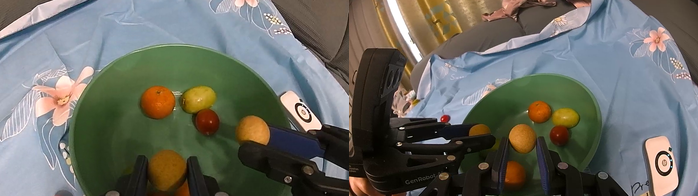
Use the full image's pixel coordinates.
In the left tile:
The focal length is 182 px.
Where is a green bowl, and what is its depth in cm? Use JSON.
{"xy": [98, 112], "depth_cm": 17.8}
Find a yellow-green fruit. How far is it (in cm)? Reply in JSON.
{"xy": [198, 99], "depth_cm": 22.1}
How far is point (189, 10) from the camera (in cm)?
43.3
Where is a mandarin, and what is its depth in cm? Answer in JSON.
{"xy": [158, 102], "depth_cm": 21.4}
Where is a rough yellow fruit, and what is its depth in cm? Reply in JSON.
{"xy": [167, 170], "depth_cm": 10.4}
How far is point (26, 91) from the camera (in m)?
0.240
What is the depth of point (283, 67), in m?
0.329
